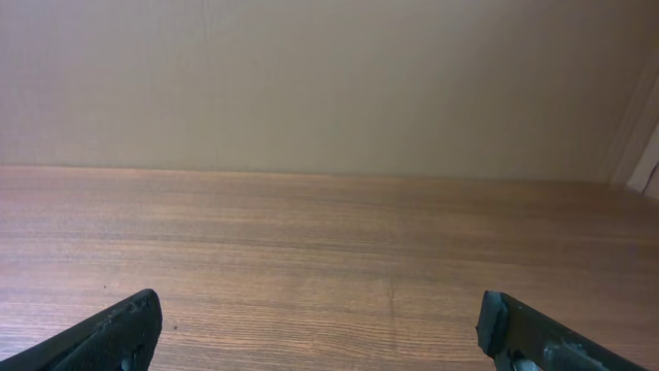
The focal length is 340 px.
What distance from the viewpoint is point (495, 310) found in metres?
0.087

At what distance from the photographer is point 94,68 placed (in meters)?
0.574

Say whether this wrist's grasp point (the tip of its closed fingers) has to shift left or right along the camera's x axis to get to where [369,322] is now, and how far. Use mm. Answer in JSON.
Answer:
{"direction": "right", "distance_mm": 42}

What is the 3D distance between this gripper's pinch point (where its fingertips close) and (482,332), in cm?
4.6

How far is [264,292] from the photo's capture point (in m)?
0.355

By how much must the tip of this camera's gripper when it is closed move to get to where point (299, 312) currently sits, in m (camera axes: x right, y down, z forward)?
(-0.026, 0.092, 0.236)

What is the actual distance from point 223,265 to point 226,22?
0.385 metres

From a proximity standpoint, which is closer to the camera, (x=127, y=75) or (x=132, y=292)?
(x=132, y=292)

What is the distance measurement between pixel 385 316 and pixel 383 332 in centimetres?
1.9

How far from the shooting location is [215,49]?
0.553 meters

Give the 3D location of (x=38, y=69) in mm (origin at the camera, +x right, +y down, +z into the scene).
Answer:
(-503, -201, 578)

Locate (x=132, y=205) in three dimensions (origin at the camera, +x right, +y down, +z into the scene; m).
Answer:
(-0.303, 0.033, 0.519)

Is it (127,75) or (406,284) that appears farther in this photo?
(127,75)

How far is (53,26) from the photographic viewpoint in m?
0.547

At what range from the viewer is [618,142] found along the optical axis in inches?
23.20

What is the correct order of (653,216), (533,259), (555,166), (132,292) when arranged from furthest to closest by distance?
(555,166) → (653,216) → (533,259) → (132,292)

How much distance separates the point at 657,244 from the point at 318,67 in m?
0.544

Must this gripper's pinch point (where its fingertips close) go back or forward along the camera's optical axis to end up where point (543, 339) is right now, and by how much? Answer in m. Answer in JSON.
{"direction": "back", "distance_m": 0.025}

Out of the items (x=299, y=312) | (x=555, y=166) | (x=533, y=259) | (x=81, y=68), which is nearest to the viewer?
(x=299, y=312)

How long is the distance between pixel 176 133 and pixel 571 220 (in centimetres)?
67.5

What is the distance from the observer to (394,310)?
0.335 m

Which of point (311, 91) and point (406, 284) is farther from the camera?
point (311, 91)

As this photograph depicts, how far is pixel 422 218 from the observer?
1.623 ft

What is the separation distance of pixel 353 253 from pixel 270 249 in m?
0.105

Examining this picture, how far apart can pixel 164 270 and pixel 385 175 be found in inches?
16.01

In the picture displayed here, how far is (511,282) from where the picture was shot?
1.223 ft

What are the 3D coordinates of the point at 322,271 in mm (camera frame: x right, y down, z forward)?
(-4, 100, 387)
